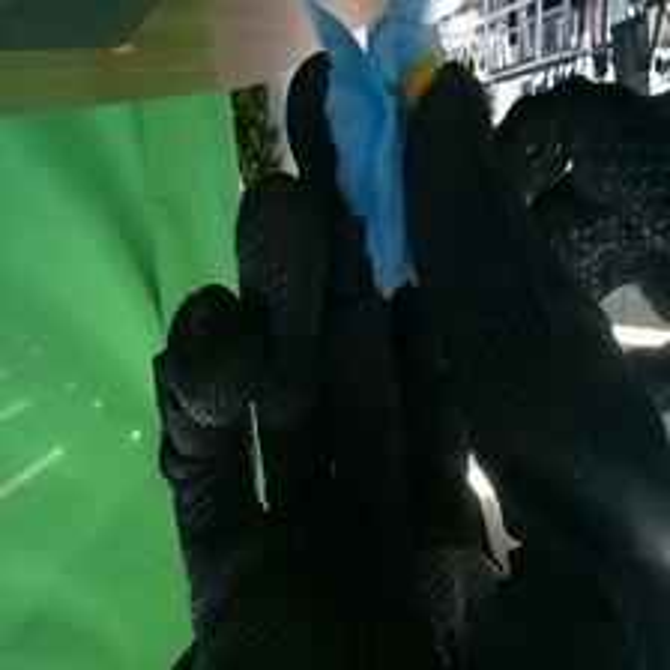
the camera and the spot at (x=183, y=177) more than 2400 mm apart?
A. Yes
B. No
B
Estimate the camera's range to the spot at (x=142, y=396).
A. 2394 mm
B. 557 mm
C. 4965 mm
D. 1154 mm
D
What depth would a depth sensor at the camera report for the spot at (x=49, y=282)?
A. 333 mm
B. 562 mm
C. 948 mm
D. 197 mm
C
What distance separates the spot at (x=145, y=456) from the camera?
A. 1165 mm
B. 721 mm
A
